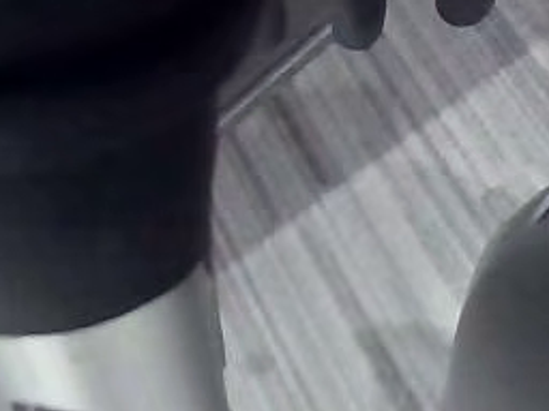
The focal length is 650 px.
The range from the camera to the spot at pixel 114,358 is 2.8 inches.
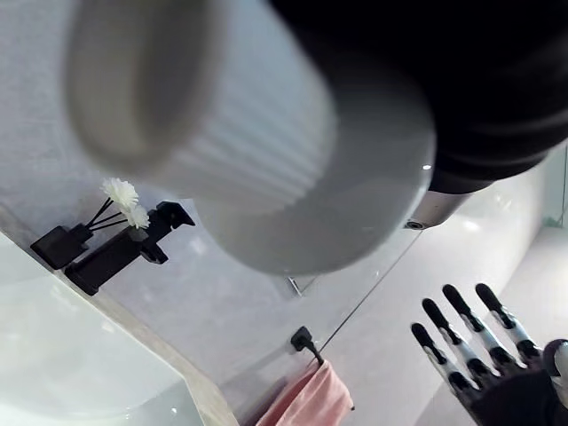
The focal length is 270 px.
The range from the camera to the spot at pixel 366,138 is 2.5 inches.
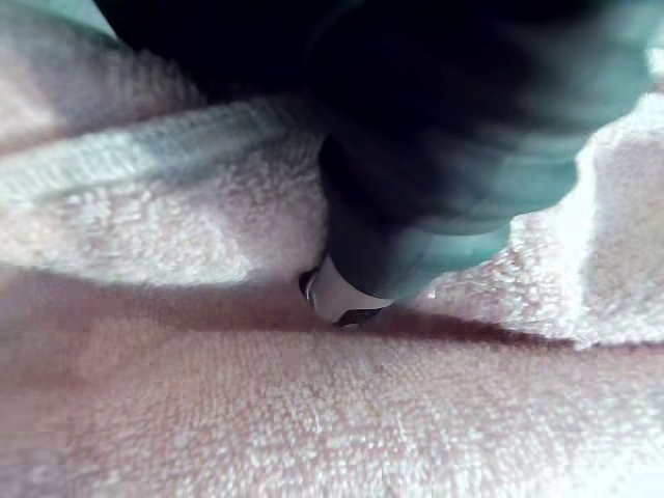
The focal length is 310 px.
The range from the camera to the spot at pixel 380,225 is 2.9 inches.
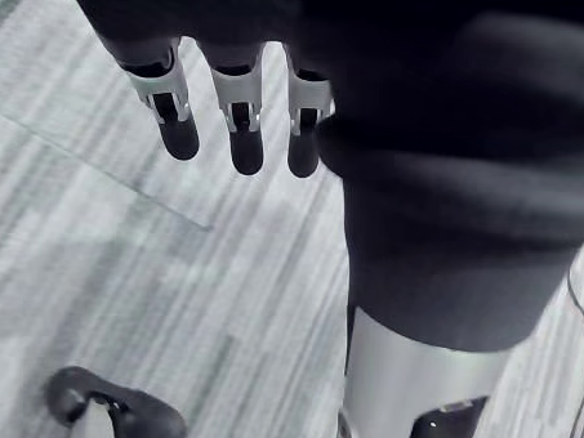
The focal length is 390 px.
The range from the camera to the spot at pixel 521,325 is 2.5 inches.
